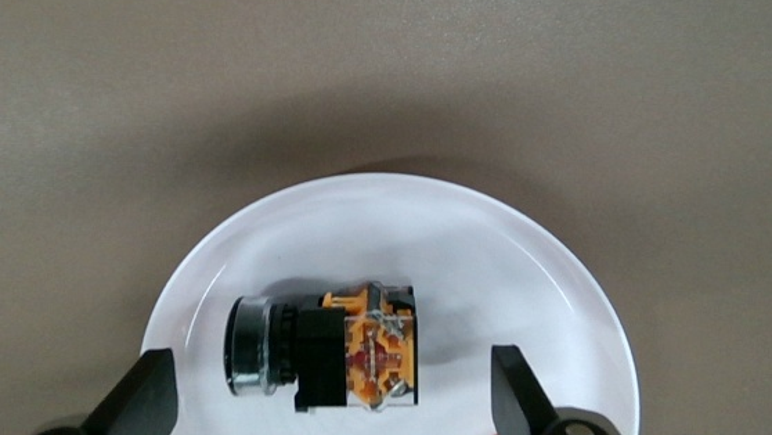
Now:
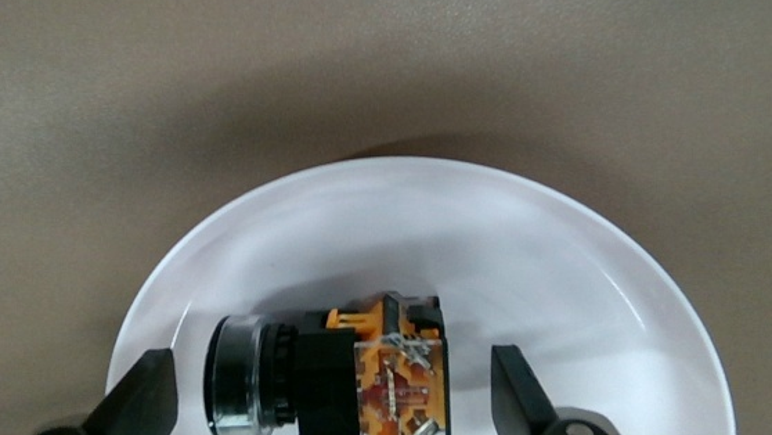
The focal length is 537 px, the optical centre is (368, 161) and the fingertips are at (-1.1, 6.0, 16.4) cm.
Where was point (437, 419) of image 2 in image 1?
[408, 379]
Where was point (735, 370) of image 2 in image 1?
[640, 353]
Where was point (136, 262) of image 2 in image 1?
[166, 252]
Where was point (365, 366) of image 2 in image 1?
[353, 336]
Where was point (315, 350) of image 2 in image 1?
[313, 323]
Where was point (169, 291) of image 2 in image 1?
[193, 277]
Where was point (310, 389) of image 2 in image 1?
[308, 354]
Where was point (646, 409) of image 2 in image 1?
[574, 380]
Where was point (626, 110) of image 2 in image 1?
[563, 142]
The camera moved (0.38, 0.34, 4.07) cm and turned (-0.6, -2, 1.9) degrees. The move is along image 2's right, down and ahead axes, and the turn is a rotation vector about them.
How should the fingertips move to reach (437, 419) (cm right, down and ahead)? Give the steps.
In image 1: (408, 379)
Lens distortion: small
Corrected for the turn = (408, 379) rotated by (0.6, 2, -1.9) degrees = (434, 371)
Parallax in y = 371 - 419 = -48 px
Pixels from centre = 371 - 161 = 210 px
Depth = (focal length * move down - pixels from centre * move ahead) / parallax = (537 * 0.34 - 210 * 4.07) / (-48) = (182.58 - 854.7) / (-48) = -672.12 / (-48) = 14.0 cm
Right of the camera = (x - centre x) * depth / focal length = (437 - 368) * 14.0 / 537 = 1.8 cm
Down from the camera = (y - centre y) * depth / focal length = (419 - 161) * 14.0 / 537 = 6.7 cm
Offset = (right, down, depth) - fingertips = (1.8, 6.7, 14.0) - (-1.1, 6.0, 16.4) = (2.9, 0.7, -2.4) cm
Between the fingers? maybe
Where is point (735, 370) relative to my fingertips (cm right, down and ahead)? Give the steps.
In image 1: (640, 353)
Lens distortion: small
Corrected for the turn = (640, 353) rotated by (0.6, 2, -1.9) degrees = (669, 341)
Parallax in x = 669 - 735 = -66 px
Pixels from centre = 669 - 368 = 301 px
Depth = (focal length * move right - pixels from centre * move ahead) / parallax = (537 * 0.38 - 301 * 4.07) / (-66) = (204.06 - 1225.07) / (-66) = -1021.01 / (-66) = 15.5 cm
Right of the camera ~ 10.7 cm
Down from the camera ~ 6.2 cm
Offset = (right, down, depth) - fingertips = (10.7, 6.2, 15.5) - (-1.1, 6.0, 16.4) = (11.8, 0.2, -0.9) cm
Between the fingers? no
